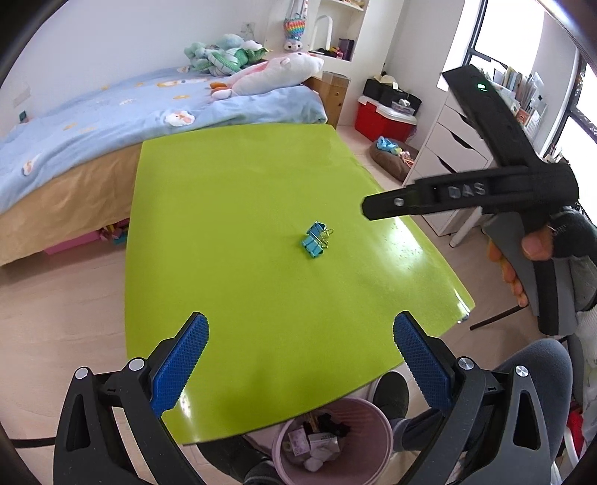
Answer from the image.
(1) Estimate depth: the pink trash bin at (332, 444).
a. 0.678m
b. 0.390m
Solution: b
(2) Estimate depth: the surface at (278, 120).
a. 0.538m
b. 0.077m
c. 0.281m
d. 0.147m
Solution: a
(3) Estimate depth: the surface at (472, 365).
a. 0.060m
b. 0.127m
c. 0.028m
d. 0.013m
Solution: a
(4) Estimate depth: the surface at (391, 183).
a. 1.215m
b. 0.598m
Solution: a
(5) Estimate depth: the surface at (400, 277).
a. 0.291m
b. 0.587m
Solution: a
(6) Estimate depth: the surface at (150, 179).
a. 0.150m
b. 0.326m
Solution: b
